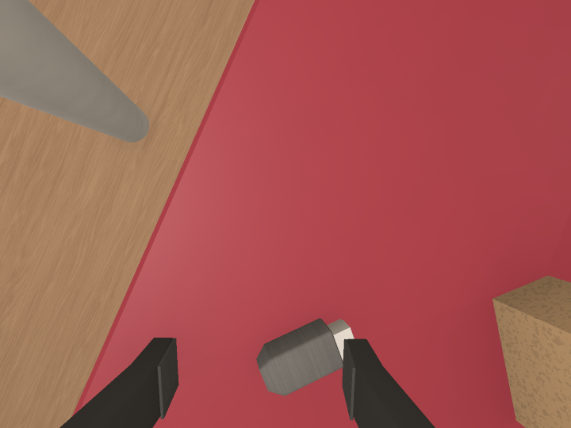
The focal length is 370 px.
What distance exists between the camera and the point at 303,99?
0.547 ft

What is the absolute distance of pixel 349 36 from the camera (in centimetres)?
16.8

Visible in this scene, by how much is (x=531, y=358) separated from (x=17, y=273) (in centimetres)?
108.2

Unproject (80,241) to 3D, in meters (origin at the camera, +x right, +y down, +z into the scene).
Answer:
(-0.525, 0.070, 0.941)

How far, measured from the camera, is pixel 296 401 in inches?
7.25

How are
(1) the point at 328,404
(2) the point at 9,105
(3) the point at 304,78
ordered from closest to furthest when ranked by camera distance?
(3) the point at 304,78
(1) the point at 328,404
(2) the point at 9,105

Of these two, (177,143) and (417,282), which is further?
(177,143)

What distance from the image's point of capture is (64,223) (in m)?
0.927

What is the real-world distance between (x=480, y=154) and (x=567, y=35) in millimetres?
79

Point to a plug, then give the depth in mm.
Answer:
[303,356], 163 mm

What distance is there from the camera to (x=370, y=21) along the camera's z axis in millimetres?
169

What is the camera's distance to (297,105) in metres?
0.166

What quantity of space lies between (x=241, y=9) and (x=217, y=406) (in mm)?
1007

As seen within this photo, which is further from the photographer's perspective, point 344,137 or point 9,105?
point 9,105

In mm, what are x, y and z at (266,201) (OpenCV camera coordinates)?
(-9, -6, 168)

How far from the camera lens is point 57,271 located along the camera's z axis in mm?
937

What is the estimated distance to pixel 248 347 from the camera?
17.5 cm

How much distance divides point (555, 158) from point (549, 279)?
6.7cm
